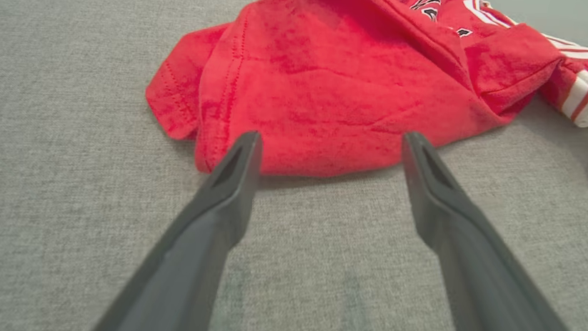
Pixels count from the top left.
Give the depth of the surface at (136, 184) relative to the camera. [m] 0.165 m
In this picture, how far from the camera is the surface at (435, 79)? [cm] 18.3 cm
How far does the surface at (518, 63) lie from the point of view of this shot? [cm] 20.2 cm
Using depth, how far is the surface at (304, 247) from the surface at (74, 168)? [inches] 4.3 in
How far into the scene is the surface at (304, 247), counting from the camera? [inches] 6.2 in
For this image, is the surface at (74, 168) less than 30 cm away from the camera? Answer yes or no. yes
